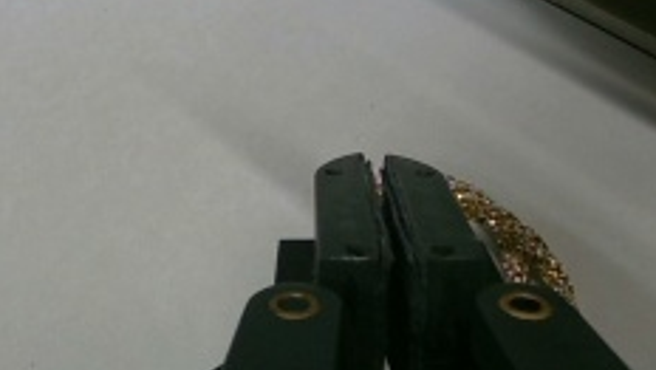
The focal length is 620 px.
Operator: Say the depth of the surface at (281, 43). In mm, please. Tell me briefly.
Robot: Its depth is about 163 millimetres.
Operator: Next, the distance between the surface at (224, 77) and the surface at (165, 52). In mm, please. Tell me briefly.
Robot: I get 20 millimetres.
Operator: Looking at this photo, what's the depth of the surface at (35, 365) (mm)? Tell me briefly.
Robot: The surface at (35, 365) sits about 126 millimetres away.
Operator: The surface at (431, 156) vs the surface at (165, 52): is the first one farther from the camera? Reply YES or NO.
Robot: NO
Operator: How much distance lies between the surface at (230, 88) and the surface at (431, 156), point to point (mm)? Tell me briefly.
Robot: I'd say 54 millimetres.
Operator: Estimate the camera's range to the surface at (224, 77). In mm, please. Tell me briefly.
Robot: 159 millimetres or so.
Operator: Tell me the distance from the camera to the surface at (63, 108). In mm, please. Tell me briefly.
Robot: 158 millimetres.
Operator: Depth to the surface at (230, 88), please. In mm, please. Tell me briefly.
Robot: 157 millimetres from the camera.
